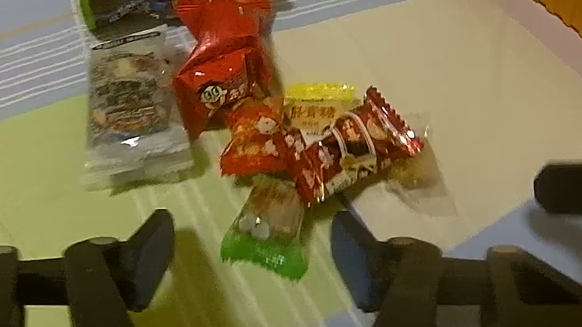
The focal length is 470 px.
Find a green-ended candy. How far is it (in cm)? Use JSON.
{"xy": [266, 230], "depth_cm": 16.2}
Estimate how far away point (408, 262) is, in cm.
9.1
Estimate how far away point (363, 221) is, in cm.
17.8
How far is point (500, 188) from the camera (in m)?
0.184
